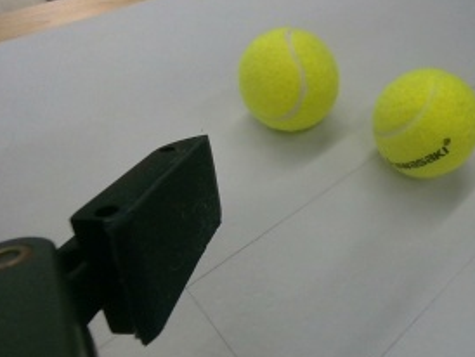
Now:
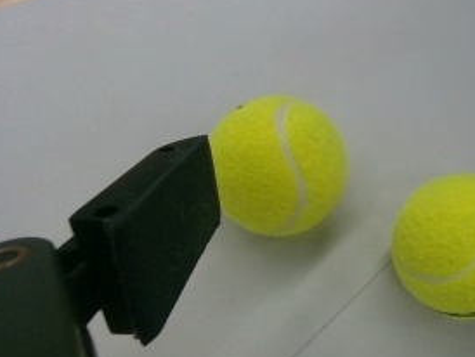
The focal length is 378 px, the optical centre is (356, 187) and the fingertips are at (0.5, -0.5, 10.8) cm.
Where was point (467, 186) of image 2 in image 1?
[419, 69]
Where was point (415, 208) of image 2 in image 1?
[384, 90]
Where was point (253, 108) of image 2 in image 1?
[269, 34]
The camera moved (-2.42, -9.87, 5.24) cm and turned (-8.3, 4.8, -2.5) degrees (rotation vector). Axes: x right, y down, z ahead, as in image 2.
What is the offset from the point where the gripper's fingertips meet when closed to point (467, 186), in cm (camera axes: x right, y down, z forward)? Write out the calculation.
Same point in image 1: (419, 69)
Lens distortion: small
Without the rotation = (419, 69) rotated by (8.3, -4.8, 2.5) degrees = (396, 10)
Disparity in y = 10 − 186 = -176 px
Pixels from centre = 10 − 187 = -177 px
Depth = (focal length × move down − pixels from centre × move ahead) / disparity = (378 × (-9.87) − (-177) × 5.24) / (-176) = (-3730.86 − (-927.48)) / (-176) = -2803.38 / (-176) = 15.9 cm
Right of the camera = (x − centre x) × depth / focal length = (467 − 356) × 15.9 / 378 = 4.7 cm
Down from the camera = (y − centre y) × depth / focal length = (186 − 187) × 15.9 / 378 = 0.0 cm
Offset = (right, down, depth) − fingertips = (4.7, 0.0, 15.9) − (0.5, -0.5, 10.8) = (4.2, 0.5, 5.1) cm
Between the fingers? no
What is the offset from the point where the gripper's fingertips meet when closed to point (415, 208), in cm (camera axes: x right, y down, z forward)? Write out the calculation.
Same point in image 1: (384, 90)
Lens distortion: small
Without the rotation = (384, 90) rotated by (8.3, -4.8, 2.5) degrees = (358, 30)
Disparity in y = 30 − 208 = -178 px
Pixels from centre = 30 − 187 = -157 px
Depth = (focal length × move down − pixels from centre × move ahead) / disparity = (378 × (-9.87) − (-157) × 5.24) / (-178) = (-3730.86 − (-822.68)) / (-178) = -2908.18 / (-178) = 16.3 cm
Right of the camera = (x − centre x) × depth / focal length = (415 − 356) × 16.3 / 378 = 2.5 cm
Down from the camera = (y − centre y) × depth / focal length = (208 − 187) × 16.3 / 378 = 0.9 cm
Offset = (right, down, depth) − fingertips = (2.5, 0.9, 16.3) − (0.5, -0.5, 10.8) = (2.0, 1.4, 5.5) cm
Between the fingers? no
